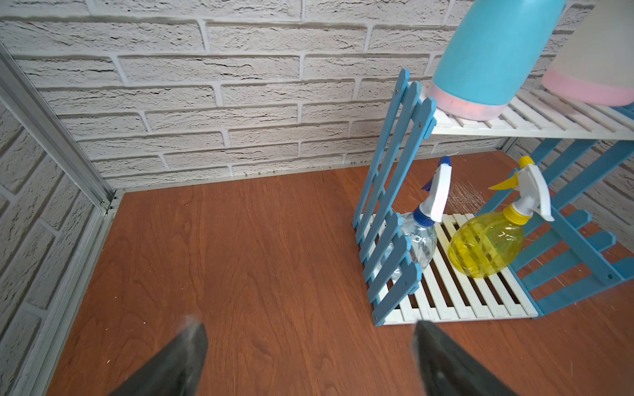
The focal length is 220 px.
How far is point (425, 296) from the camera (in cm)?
38.9
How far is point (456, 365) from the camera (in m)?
0.07
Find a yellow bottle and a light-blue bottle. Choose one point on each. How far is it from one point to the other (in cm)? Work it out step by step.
Yellow bottle: at (487, 242), depth ≈ 37.6 cm
Light-blue bottle: at (498, 42), depth ≈ 19.8 cm
Difference in the image plane ≈ 23.6 cm
Depth difference = 37.6 - 19.8 = 17.8 cm
Straight-line distance = √(difference in the image plane² + depth difference²) = √(23.6² + 17.8²) = 29.6 cm
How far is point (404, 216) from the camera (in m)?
0.35
